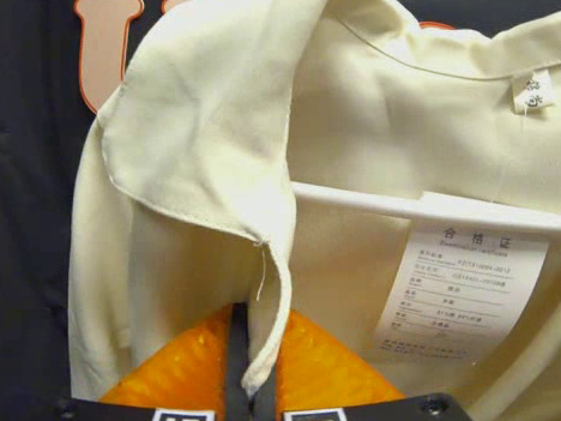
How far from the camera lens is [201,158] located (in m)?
0.107

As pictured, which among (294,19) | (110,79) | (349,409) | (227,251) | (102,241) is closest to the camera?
(349,409)

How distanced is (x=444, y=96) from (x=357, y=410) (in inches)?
4.81

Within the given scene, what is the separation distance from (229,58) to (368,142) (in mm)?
66

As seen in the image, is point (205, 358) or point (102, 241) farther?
point (102, 241)

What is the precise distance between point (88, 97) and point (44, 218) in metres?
0.385

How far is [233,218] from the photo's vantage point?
0.106 m

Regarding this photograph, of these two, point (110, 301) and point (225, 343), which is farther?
point (110, 301)

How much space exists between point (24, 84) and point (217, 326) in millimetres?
836

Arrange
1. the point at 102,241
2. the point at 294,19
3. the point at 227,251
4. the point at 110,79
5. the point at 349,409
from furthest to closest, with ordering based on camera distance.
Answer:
the point at 110,79 > the point at 102,241 > the point at 227,251 > the point at 294,19 > the point at 349,409

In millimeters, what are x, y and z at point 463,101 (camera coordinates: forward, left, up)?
(129, -71, 43)

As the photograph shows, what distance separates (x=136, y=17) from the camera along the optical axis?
0.591 meters

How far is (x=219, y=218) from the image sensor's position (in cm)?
10.6

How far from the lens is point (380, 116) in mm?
140

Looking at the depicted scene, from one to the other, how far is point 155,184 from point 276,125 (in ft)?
0.138

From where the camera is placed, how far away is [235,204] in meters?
0.107

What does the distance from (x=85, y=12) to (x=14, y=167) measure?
437 millimetres

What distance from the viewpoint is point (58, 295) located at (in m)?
0.917

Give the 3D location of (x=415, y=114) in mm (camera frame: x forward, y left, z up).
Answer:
(135, -52, 39)

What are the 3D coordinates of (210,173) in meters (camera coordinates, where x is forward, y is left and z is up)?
(0.107, 0.020, 0.012)

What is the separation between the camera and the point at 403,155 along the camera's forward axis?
141 mm

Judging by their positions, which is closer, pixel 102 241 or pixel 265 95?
pixel 265 95

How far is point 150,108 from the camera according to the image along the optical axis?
0.115 m
